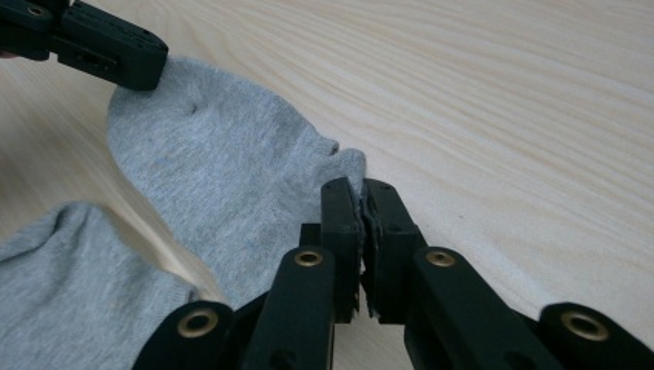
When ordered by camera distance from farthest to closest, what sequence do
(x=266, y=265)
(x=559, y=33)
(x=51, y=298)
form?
(x=559, y=33) > (x=51, y=298) > (x=266, y=265)

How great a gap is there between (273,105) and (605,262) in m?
0.160

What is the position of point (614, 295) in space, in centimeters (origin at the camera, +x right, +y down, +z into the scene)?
(11.5, 4.4, 13.3)

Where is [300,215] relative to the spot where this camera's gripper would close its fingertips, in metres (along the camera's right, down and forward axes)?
(-0.019, 0.006, 0.021)

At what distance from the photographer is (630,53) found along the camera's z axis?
19.6cm

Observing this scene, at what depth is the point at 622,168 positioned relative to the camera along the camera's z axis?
0.160 m

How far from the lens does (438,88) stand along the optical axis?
198 millimetres

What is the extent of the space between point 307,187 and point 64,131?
183 millimetres

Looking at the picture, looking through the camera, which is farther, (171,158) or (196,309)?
(171,158)

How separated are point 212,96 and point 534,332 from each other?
16.3 centimetres

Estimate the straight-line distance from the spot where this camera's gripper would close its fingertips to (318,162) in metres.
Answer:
0.036

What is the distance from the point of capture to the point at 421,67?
0.208 meters

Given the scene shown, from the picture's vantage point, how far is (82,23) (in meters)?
0.138

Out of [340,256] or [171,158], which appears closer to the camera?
[340,256]

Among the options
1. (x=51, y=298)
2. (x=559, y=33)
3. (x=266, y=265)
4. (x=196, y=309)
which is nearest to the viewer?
(x=196, y=309)

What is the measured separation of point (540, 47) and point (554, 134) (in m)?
0.069

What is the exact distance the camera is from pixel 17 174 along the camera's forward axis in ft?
0.657

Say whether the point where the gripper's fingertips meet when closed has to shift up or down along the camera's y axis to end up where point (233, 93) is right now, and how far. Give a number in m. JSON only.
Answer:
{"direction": "up", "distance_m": 0.052}

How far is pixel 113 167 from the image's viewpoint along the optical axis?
19.5cm

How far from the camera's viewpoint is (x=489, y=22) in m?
0.223

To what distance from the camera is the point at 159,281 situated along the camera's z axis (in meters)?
0.156

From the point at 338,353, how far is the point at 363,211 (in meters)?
0.072

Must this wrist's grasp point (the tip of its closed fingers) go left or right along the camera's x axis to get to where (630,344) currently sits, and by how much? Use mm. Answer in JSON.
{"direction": "right", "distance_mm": 37}

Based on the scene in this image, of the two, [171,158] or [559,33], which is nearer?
[171,158]

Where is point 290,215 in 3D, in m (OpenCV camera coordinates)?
(-0.014, 0.012, 0.136)

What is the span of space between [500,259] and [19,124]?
301 mm

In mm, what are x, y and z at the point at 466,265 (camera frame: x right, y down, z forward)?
(29, 17, 68)
